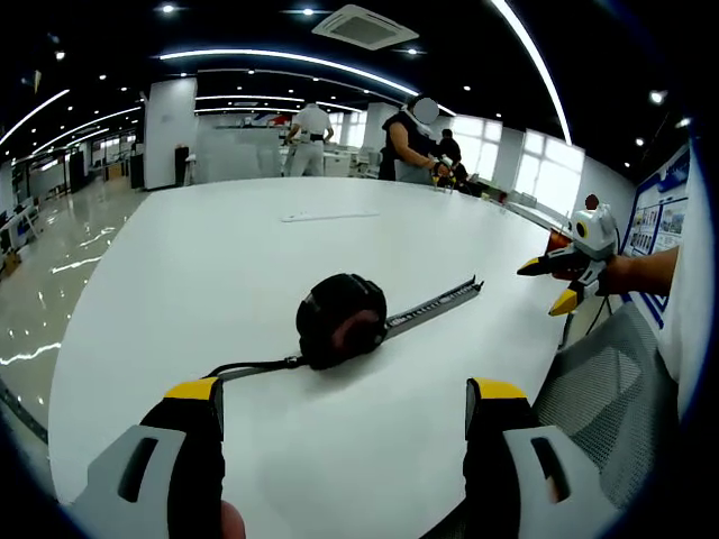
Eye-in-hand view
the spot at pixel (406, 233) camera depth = 60.3 cm
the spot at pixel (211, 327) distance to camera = 23.5 cm
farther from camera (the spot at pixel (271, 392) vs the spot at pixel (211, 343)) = the spot at pixel (211, 343)
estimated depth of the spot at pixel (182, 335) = 21.3 cm
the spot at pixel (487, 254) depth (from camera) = 58.1 cm
